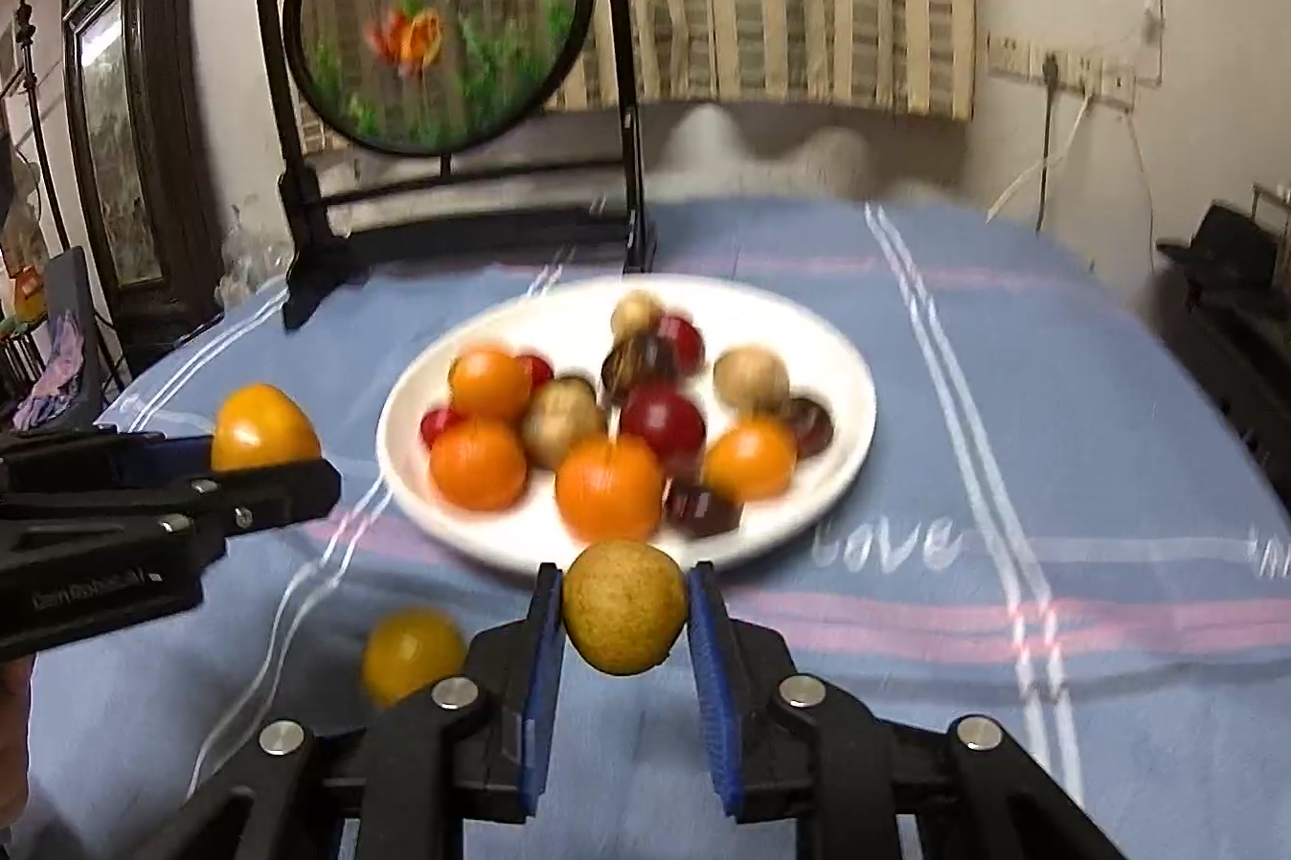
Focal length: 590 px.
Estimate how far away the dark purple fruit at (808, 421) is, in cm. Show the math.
Physical size ≈ 3.0 cm
Edge pixels: (797, 395), (821, 452)
Size in pixels = sqrt((821 - 797)^2 + (452 - 395)^2) = 62 px
Distance = focal length * physical size / size in pixels = 590 * 3.0 / 62 = 28.5 cm
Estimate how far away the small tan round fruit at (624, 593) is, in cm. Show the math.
Physical size ≈ 2.6 cm
Edge pixels: (624, 541), (624, 674)
Size in pixels = 674 - 541 = 133 px
Distance = focal length * physical size / size in pixels = 590 * 2.6 / 133 = 11.5 cm
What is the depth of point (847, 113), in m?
0.909
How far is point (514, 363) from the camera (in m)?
0.263
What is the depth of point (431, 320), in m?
0.453
